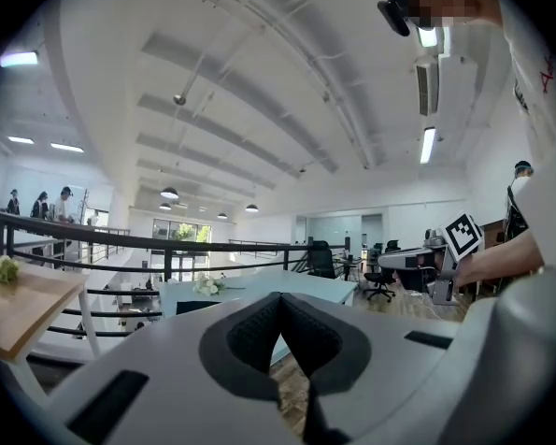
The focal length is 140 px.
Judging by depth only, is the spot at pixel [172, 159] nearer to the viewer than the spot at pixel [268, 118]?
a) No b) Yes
a)

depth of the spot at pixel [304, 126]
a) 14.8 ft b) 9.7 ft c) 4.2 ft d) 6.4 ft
b)

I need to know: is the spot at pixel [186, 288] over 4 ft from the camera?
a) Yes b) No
b)

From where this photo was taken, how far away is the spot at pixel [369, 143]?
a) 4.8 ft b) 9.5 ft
b)

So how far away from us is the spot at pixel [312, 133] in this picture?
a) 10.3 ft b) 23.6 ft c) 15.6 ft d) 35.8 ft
a)

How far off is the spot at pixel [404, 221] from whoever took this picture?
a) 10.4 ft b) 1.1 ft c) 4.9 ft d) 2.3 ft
a)

